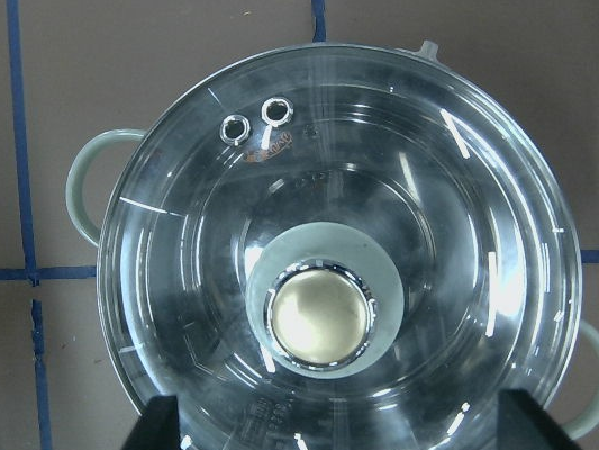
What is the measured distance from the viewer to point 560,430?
122mm

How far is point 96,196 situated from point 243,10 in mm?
185

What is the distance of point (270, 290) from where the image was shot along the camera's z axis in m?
0.210

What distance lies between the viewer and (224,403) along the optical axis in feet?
0.977

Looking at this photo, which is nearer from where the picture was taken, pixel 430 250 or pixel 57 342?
pixel 430 250

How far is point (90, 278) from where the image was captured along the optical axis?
42.0cm

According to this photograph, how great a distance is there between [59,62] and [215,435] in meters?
0.307

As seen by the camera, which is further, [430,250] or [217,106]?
[430,250]

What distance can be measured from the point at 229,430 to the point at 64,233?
0.737ft

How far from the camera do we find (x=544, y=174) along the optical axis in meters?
0.249

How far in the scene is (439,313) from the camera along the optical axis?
1.036 ft

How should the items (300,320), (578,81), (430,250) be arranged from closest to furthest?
(300,320)
(430,250)
(578,81)

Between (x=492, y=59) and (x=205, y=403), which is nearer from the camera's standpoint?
(x=205, y=403)

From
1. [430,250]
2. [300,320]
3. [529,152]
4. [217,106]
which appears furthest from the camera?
[430,250]

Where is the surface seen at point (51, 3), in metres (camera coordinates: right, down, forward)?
(-0.195, -0.174, 0.403)

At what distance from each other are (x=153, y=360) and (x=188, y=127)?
0.127m

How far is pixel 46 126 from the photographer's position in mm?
412

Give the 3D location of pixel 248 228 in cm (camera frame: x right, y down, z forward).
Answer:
(-3.2, 0.2, 33.1)

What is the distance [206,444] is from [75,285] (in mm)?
203

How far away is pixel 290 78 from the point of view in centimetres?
26.9

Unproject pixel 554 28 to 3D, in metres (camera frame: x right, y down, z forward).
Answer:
(0.182, -0.140, 0.365)

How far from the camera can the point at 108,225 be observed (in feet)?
0.898

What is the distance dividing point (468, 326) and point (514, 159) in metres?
0.102
